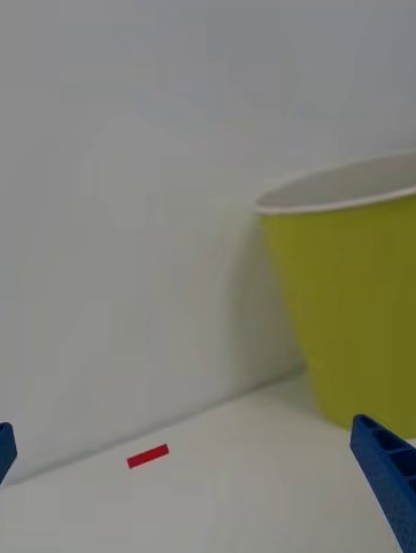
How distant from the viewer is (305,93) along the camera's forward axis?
1.605ft

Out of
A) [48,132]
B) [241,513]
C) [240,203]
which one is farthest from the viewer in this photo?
[240,203]

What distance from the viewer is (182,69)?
0.448 meters

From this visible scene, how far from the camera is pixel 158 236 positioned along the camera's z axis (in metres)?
0.472

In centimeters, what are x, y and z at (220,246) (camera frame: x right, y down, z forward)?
(1.3, -3.2, 49.4)

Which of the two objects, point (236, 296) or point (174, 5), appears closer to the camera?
point (174, 5)

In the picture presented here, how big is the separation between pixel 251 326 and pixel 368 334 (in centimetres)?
17.0

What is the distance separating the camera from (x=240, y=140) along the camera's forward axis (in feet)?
1.569

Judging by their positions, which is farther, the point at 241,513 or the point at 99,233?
the point at 99,233

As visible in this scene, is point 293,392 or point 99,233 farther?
point 293,392

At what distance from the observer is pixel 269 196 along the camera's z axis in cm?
48.1

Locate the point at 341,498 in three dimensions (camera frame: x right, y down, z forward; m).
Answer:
(0.112, 0.185, 0.369)

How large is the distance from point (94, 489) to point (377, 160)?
1.503ft

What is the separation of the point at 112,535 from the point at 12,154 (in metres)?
0.360

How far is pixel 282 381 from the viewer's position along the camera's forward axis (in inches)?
21.87

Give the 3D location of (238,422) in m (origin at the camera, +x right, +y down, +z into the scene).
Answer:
(0.034, 0.165, 0.499)

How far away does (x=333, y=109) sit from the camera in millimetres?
502

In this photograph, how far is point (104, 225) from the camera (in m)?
0.452

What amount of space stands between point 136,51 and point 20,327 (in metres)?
0.292

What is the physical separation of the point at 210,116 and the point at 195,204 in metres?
0.089

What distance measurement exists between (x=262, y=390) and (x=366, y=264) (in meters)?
0.254

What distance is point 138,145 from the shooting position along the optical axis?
44.9cm

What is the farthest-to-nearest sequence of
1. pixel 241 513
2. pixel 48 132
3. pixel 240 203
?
1. pixel 240 203
2. pixel 48 132
3. pixel 241 513
